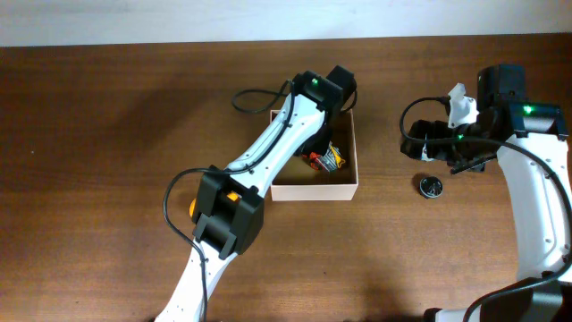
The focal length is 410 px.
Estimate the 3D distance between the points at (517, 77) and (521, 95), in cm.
2.7
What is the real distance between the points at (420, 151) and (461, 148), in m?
0.07
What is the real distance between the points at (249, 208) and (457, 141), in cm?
35.2
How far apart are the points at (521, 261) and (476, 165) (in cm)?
26.2
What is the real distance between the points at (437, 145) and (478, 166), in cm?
8.6
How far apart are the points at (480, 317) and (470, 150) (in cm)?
24.9
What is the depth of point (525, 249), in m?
0.45
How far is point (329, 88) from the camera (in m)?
0.64
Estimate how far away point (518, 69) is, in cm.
58.0
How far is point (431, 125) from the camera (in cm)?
68.8
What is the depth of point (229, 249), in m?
0.59
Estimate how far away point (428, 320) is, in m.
0.71
